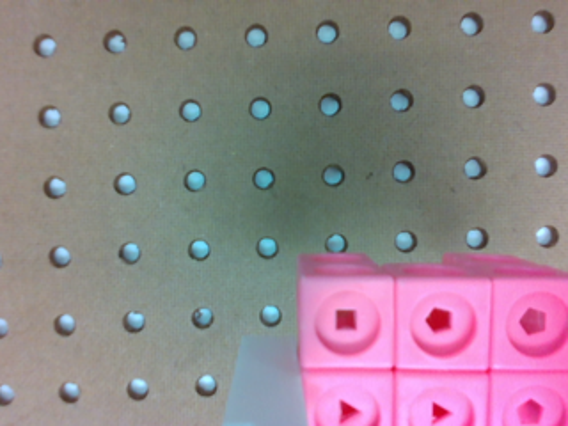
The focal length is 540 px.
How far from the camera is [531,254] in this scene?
19.5 centimetres

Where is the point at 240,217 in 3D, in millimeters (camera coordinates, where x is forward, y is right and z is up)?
(195, -16, -2)

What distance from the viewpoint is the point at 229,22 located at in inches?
7.54

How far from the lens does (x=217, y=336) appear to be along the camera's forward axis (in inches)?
7.81

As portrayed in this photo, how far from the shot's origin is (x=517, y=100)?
192 mm

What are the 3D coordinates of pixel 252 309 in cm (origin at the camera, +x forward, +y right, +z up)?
(19.8, -1.2, -3.6)

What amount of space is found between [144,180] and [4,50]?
6.7cm

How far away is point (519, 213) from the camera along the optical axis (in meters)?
0.194

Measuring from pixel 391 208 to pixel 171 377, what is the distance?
0.330ft

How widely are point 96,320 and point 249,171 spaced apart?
78mm

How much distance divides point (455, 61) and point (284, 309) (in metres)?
0.106

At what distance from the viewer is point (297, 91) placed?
192 mm

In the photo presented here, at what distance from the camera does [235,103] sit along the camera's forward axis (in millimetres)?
193

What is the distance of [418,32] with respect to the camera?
19.1 centimetres

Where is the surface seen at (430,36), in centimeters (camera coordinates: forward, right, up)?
(19.1, 5.1, 6.1)

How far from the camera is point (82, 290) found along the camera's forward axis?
0.651ft

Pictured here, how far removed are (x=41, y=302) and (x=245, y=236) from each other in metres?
0.078

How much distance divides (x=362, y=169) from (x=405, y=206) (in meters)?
0.020
